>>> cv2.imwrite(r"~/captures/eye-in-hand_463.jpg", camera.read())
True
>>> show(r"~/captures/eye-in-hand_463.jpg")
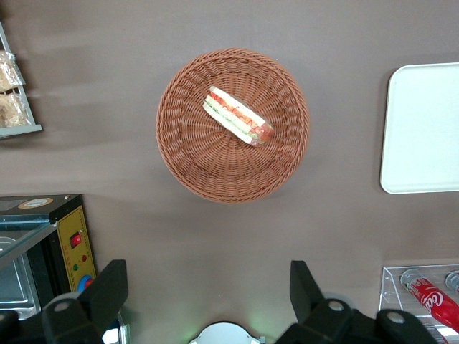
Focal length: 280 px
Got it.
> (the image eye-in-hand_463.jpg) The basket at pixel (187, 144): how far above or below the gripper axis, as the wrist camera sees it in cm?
Up: 4.7 cm.
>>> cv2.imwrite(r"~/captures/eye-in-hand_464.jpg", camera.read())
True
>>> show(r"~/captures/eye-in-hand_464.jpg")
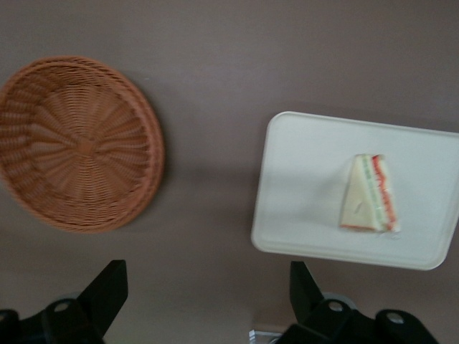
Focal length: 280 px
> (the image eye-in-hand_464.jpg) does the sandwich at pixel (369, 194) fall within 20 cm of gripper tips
No.
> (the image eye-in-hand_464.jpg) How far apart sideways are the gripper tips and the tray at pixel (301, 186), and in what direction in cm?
Right: 14.5 cm.
